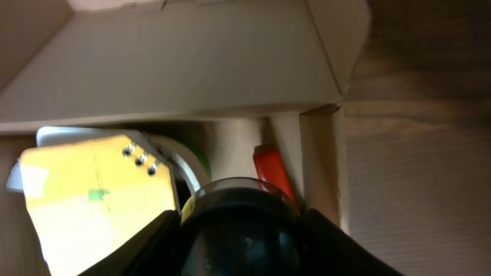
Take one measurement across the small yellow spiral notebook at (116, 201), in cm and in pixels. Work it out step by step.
True size ≈ 7.5 cm
Endpoints: (30, 215), (173, 193)
Apparent size = √((173 − 30)² + (215 − 193)²) = 145 px
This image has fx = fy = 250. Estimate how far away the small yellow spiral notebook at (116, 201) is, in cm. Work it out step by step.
Depth = focal length × true size ÷ apparent size = 250 × 7.5 ÷ 145 = 12.9 cm
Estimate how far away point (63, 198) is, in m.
0.126
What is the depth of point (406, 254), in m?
0.217
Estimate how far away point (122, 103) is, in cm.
13.1
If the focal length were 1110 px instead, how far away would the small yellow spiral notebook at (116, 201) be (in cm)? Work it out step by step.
Depth = focal length × true size ÷ apparent size = 1110 × 7.5 ÷ 145 = 57.4 cm
